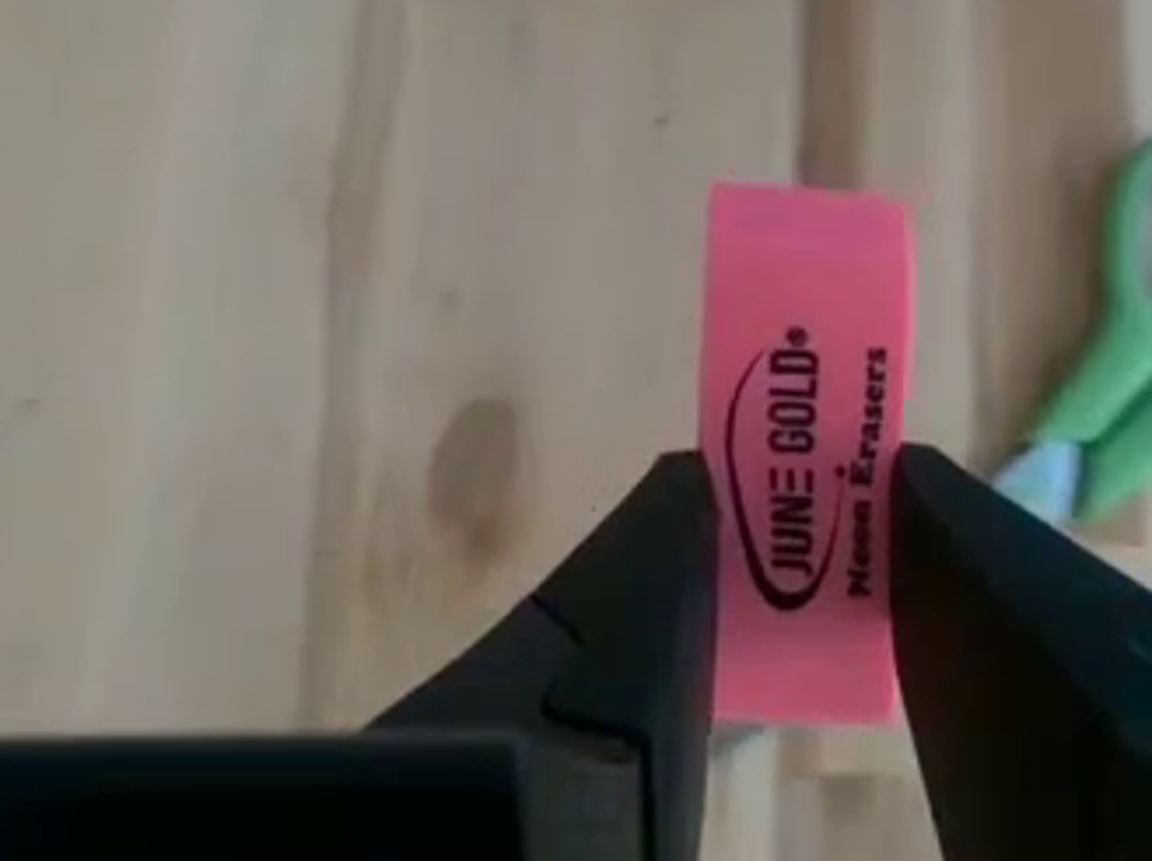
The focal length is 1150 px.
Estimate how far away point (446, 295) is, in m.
0.233
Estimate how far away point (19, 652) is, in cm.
20.2
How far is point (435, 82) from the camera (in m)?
0.243
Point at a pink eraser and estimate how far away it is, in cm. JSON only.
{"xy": [807, 295], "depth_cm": 10.3}
